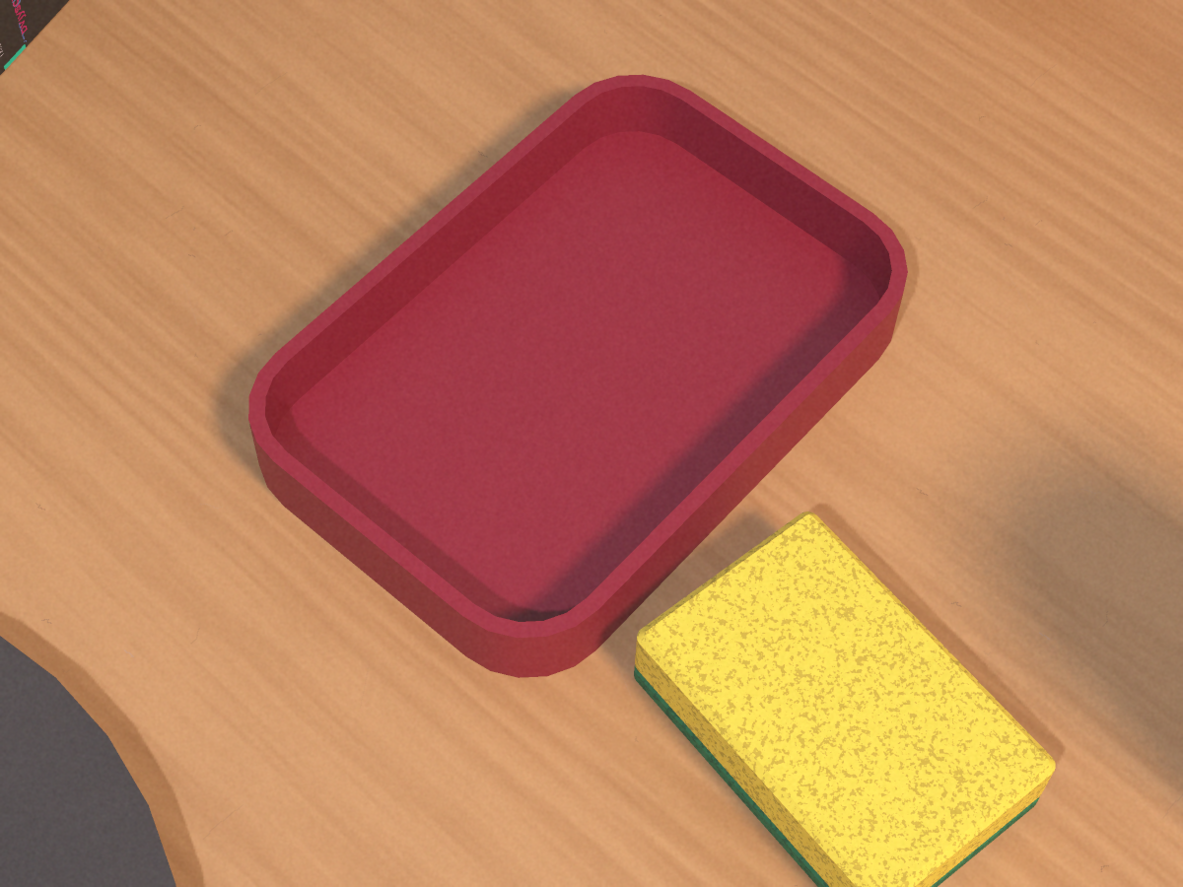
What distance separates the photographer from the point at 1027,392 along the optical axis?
0.580 meters

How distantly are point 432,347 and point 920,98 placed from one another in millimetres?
173

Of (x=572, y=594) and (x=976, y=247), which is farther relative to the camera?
(x=976, y=247)

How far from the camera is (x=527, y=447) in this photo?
56.4 cm

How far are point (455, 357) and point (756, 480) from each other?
0.298ft

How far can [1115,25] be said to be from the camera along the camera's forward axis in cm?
65.2

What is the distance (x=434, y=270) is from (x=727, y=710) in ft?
0.533

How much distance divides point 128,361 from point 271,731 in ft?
0.397

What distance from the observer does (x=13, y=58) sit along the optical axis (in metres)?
0.634

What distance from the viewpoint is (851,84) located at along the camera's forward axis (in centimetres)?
63.7

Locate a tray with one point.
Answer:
[577, 371]

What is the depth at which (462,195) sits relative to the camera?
0.583 metres

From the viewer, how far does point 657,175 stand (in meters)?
0.614

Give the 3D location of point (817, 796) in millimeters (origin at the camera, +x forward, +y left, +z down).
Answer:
(491, -53, 83)

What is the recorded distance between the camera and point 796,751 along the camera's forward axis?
496 millimetres

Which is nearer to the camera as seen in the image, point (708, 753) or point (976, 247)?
point (708, 753)

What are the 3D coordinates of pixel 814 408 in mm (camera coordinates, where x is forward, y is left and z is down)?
(563, -60, -9)

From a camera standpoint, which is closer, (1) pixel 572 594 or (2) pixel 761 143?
(1) pixel 572 594
